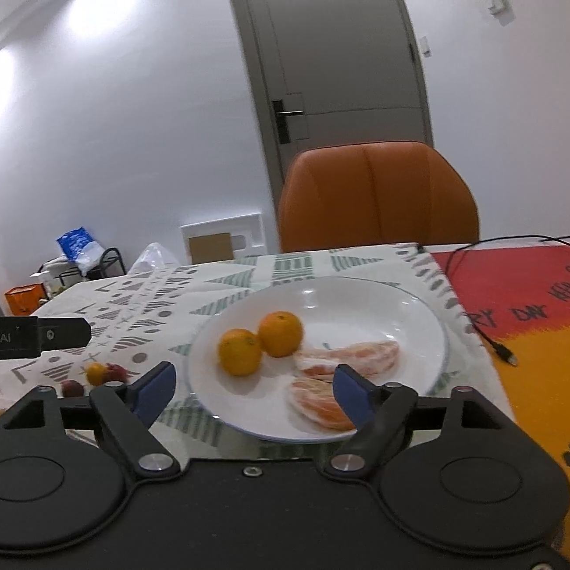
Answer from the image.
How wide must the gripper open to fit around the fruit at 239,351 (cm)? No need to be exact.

Just about 4 cm.

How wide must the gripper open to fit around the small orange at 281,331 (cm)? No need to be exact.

Just about 4 cm.

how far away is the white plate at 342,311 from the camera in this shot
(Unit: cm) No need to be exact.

Around 32 cm.

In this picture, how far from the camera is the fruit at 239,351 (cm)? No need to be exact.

I'd say 27 cm.

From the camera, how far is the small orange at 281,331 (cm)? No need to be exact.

I'd say 28 cm.

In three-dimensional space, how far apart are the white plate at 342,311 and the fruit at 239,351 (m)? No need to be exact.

Around 0.12 m.

